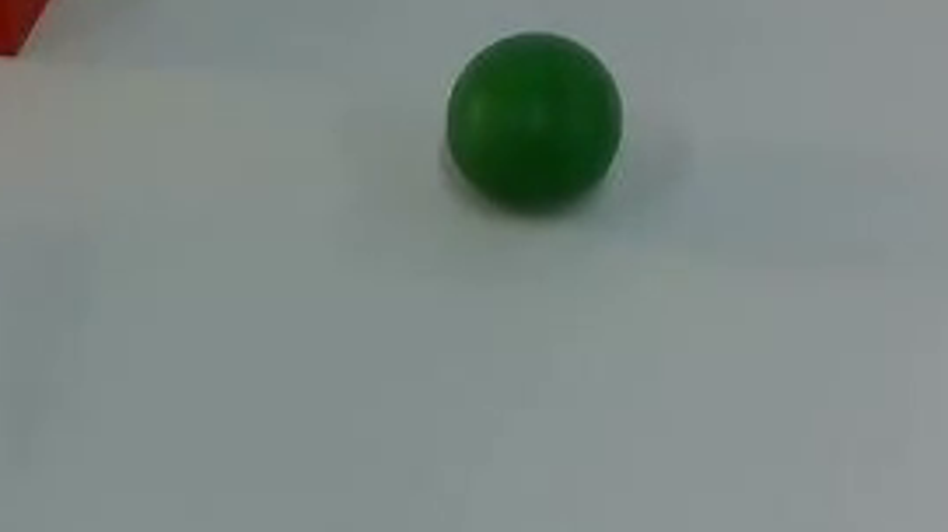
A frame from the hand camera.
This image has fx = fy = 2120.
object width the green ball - 4.1 cm
